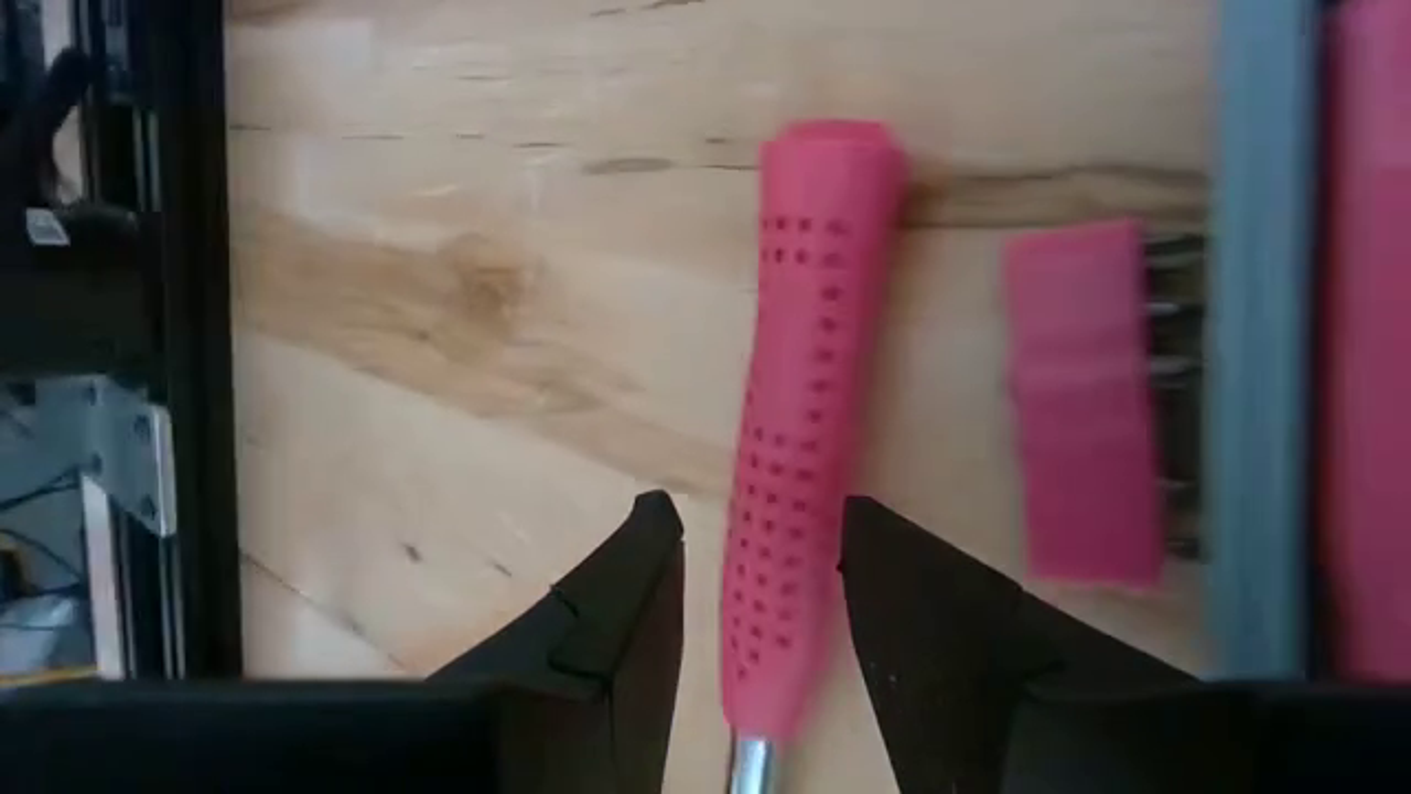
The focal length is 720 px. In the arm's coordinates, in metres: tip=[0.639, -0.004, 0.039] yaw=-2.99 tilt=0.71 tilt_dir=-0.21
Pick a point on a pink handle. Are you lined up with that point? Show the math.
Pink handle: at (799, 420)
Going straight down, the gripper lands at: (816, 513)
Error right in the image: about -0.003 m
Error up in the image: about 0.015 m
Image right, in the arm's axes = (cos(yaw), sin(yaw)) = (cos(-2.99), sin(-2.99)) = (-0.989, -0.151)
Image up, in the arm's axes = (-sin(yaw), cos(yaw)) = (0.151, -0.989)
Move = error right * image right + error up * image up = -0.003 * (-0.989, -0.151) + 0.015 * (0.151, -0.989) = (0.005, -0.014) m
New position = tip + move = (0.639, -0.004) + (0.005, -0.014) = (0.644, -0.018) m
Distance to move = sqrt(0.005^2 + (-0.014)^2) = 0.015 m
Lined up (within 0.02 m)? 0.015 < 0.02, so yes
